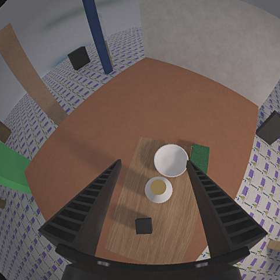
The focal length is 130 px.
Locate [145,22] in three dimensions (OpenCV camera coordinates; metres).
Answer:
(0.009, -0.744, 0.557)

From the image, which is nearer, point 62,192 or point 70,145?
point 62,192

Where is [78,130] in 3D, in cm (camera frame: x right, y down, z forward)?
(-29.2, -4.2, 54.8)

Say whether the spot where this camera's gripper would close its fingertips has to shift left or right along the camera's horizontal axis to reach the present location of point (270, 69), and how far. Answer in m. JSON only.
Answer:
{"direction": "right", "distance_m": 0.584}

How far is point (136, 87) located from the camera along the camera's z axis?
2.068 feet

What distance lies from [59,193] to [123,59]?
2.554m

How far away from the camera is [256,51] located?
0.287m

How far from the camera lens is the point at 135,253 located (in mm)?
288

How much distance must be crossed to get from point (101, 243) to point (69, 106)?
1.919m

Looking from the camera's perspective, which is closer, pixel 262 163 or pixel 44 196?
pixel 44 196

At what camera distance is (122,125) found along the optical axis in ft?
1.716

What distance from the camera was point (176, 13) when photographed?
40.3 centimetres

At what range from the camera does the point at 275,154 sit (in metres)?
0.890

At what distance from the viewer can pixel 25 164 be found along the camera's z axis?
1.127 meters

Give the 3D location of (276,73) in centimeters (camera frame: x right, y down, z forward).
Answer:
(62.4, -32.2, 27.0)

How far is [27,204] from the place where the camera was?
1.059m

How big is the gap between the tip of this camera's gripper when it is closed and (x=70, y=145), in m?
0.507

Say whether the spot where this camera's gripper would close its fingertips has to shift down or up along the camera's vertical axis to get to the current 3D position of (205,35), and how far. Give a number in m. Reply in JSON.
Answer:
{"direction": "up", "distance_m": 0.560}

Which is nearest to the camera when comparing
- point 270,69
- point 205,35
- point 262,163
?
point 270,69

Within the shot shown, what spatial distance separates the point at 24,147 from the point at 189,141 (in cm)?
241.5

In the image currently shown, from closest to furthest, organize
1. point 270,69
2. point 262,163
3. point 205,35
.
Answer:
point 270,69
point 205,35
point 262,163

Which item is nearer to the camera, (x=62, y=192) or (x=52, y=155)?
(x=62, y=192)

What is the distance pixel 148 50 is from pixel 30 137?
2186mm

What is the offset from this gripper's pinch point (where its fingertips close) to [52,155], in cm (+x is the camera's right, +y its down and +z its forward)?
(-43.8, 5.0, 37.3)

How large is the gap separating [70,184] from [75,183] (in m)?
0.031

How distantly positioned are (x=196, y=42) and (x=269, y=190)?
154.1 centimetres

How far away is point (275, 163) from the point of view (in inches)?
33.09
